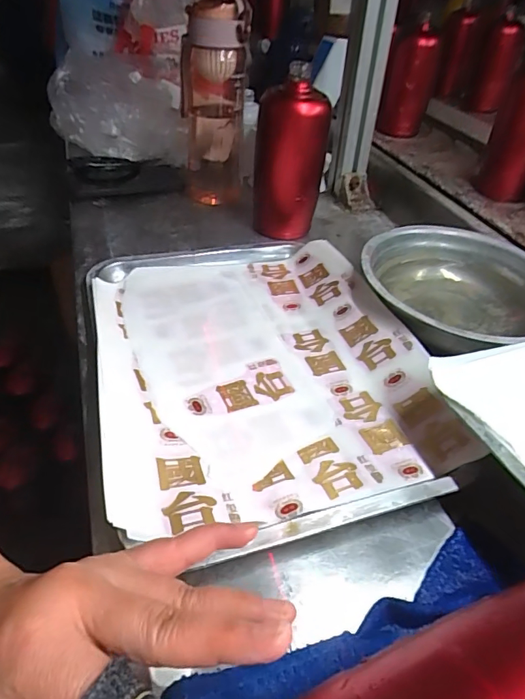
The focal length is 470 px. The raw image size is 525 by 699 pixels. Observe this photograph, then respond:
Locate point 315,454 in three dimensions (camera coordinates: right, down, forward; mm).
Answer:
(39, 77, 347)

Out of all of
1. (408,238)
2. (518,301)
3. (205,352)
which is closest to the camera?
(205,352)

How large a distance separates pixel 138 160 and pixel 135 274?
14.67 inches

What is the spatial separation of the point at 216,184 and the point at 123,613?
2.093 feet

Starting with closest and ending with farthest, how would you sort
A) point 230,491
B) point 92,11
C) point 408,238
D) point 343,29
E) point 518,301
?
point 230,491
point 518,301
point 408,238
point 343,29
point 92,11

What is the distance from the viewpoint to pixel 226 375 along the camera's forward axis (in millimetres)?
400

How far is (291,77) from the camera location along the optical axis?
0.51 metres

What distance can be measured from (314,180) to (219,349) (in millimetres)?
287

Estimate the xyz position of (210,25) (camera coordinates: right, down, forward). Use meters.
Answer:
(-0.064, -0.399, 0.577)

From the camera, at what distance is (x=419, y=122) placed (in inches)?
35.54

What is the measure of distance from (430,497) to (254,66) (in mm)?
992

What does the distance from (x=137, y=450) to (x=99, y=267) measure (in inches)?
9.37

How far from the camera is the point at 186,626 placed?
17.9cm

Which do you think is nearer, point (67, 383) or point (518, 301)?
point (518, 301)

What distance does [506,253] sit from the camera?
51.7cm

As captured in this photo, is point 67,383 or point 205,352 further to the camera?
point 67,383

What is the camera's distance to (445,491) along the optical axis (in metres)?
0.31

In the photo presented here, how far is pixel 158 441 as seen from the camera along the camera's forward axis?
1.107 feet

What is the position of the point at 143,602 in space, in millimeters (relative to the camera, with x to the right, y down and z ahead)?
(-48, 103, 190)

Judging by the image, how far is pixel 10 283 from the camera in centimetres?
159.2

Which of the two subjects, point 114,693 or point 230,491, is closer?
point 114,693

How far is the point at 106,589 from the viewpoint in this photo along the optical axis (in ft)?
0.63

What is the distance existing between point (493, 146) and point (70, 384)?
2.956 ft
